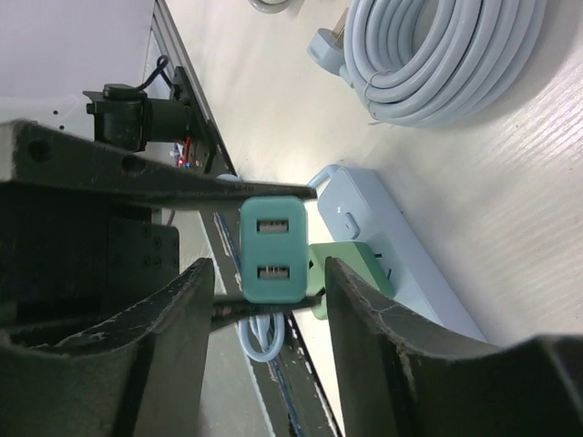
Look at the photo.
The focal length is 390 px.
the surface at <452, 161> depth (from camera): 23.1 centimetres
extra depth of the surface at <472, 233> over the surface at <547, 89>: 3.5 centimetres
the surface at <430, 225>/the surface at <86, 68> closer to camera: the surface at <430, 225>
